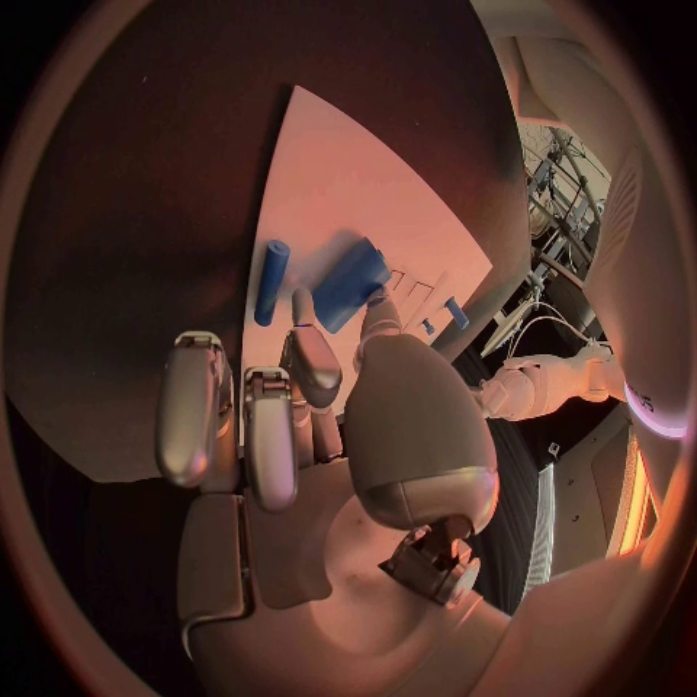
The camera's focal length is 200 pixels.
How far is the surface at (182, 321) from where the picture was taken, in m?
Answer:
Close to 0.113 meters.
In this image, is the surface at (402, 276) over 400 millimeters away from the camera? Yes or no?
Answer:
no
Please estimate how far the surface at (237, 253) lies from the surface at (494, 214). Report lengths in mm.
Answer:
About 304 millimeters.
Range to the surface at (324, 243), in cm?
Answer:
Maybe 12.9 centimeters.
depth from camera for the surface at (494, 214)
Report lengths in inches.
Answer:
7.7 inches, roughly.
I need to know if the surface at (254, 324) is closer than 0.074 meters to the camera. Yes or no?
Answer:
no
